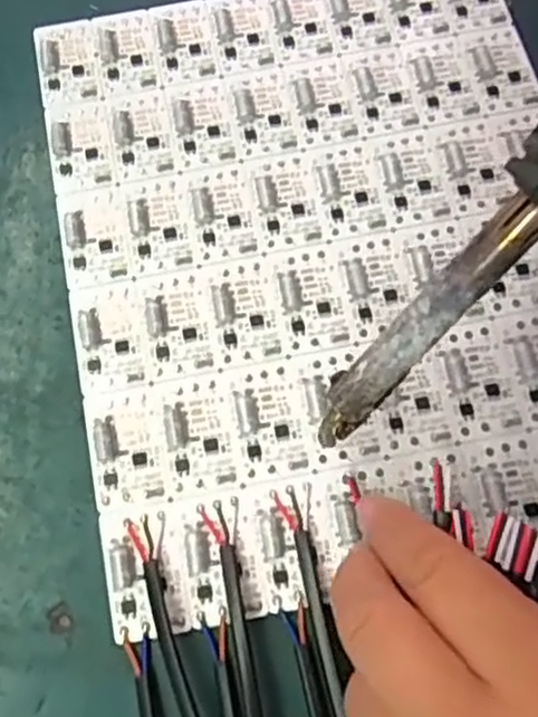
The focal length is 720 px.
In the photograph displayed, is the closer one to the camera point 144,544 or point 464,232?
point 144,544

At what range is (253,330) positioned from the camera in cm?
27.2

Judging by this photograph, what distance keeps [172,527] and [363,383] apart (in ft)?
0.281

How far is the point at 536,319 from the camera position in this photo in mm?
282

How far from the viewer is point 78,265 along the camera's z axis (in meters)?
0.269

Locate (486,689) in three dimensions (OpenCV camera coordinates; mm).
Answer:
(49, 74, 194)

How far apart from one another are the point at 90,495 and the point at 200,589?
0.048m

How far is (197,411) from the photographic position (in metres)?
0.265

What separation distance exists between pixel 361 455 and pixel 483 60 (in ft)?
0.544

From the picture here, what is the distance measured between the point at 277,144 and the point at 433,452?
0.129 meters

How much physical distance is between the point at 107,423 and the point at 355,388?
0.091m

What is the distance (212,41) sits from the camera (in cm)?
28.8

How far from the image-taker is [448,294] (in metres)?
0.212

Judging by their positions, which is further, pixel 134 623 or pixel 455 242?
pixel 455 242

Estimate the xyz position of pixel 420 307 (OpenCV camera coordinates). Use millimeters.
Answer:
(43, -16, 217)

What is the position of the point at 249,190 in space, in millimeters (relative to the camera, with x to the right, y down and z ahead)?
(-8, -67, 280)

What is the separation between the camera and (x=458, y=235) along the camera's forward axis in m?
0.284

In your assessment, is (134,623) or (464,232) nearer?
(134,623)

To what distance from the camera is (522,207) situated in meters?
0.201

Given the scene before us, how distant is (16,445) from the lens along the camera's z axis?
259 mm

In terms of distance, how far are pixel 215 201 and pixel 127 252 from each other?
0.041 meters
